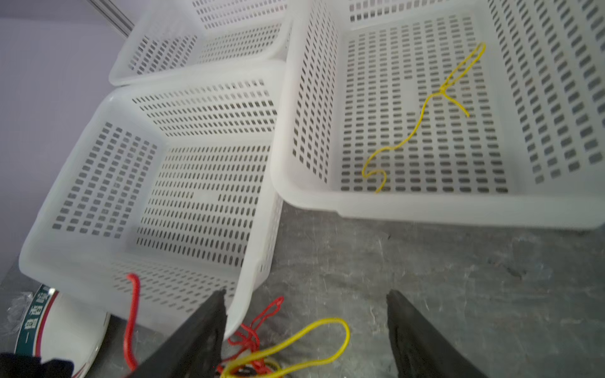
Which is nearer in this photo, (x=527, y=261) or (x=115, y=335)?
(x=527, y=261)

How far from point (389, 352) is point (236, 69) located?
332mm

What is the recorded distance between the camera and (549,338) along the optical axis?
0.175 metres

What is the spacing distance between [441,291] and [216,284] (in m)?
0.242

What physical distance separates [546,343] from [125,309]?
1.178ft

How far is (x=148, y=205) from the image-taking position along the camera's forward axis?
37.1 centimetres

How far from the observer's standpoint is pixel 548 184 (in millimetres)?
185

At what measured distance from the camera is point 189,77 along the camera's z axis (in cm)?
28.7

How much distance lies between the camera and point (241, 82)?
268mm

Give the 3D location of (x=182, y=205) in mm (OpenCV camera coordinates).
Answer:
(-201, 35, 345)

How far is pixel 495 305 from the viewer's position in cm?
19.2

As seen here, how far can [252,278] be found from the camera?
0.164 metres

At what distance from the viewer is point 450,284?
0.207 meters

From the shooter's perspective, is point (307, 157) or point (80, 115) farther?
point (80, 115)

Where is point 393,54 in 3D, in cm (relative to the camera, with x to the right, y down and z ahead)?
(12.9, -17.5, 31.2)

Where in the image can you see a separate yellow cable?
(425, 108)

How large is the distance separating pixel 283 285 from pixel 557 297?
0.838 feet

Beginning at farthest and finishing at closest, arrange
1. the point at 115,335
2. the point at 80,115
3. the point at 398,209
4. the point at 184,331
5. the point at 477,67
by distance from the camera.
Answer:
the point at 80,115 > the point at 115,335 > the point at 477,67 > the point at 398,209 > the point at 184,331
